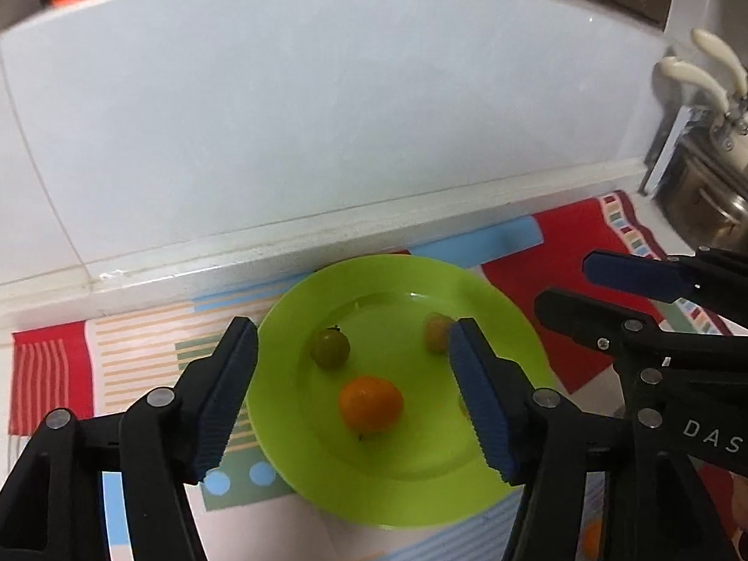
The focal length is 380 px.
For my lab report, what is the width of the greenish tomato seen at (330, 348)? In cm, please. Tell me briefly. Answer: 2.9 cm wide.
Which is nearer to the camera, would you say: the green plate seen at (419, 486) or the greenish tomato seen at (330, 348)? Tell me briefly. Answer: The green plate is in front.
